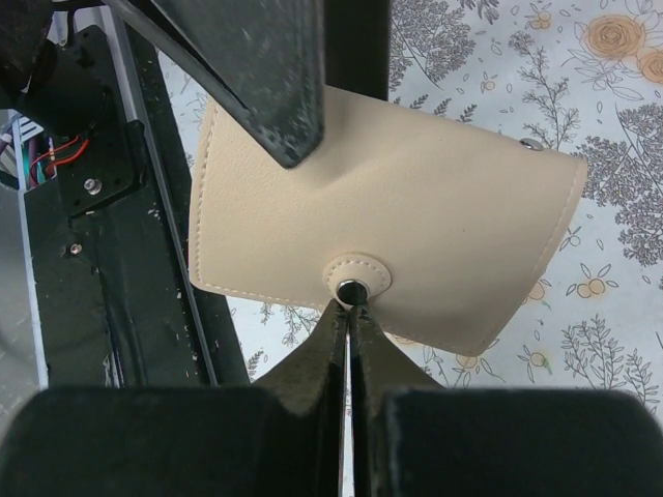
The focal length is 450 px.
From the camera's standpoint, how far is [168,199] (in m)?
0.38

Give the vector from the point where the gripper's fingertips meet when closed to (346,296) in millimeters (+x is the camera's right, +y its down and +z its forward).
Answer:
(-1, -6, -16)

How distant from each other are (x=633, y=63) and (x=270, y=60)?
0.32 m

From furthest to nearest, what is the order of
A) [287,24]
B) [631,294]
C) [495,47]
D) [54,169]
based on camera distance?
1. [54,169]
2. [495,47]
3. [631,294]
4. [287,24]

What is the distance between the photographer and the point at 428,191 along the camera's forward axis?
0.401ft

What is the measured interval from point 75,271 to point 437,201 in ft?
1.12

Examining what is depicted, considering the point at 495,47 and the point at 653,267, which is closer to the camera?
the point at 653,267

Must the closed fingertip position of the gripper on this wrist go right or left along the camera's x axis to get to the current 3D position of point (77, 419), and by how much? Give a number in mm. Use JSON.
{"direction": "left", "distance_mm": 24}

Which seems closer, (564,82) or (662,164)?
(662,164)

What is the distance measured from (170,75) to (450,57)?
0.25 meters

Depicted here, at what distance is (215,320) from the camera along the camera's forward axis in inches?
13.04

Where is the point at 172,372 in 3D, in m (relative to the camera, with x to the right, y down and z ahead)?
(-0.114, 0.089, 0.324)

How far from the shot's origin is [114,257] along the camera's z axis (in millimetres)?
366

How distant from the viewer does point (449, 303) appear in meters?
0.14

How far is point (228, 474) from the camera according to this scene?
30mm

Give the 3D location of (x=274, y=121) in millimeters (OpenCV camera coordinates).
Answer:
(-12, -28, 98)

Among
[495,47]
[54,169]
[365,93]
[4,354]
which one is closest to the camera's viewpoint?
[365,93]

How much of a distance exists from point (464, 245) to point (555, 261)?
0.18m

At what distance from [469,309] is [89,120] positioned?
38.5cm

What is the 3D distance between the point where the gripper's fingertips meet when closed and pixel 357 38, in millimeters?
99

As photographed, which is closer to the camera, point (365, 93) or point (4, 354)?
point (365, 93)

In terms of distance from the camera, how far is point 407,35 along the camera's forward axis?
36.0 centimetres

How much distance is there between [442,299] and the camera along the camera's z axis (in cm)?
13.9

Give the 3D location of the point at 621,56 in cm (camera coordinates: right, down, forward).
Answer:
(20.5, -13.6, 30.7)

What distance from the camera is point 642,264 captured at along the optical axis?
264 mm

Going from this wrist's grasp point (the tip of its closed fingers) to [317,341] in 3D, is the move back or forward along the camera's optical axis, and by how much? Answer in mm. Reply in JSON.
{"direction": "back", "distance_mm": 46}

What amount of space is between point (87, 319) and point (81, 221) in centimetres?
8.7
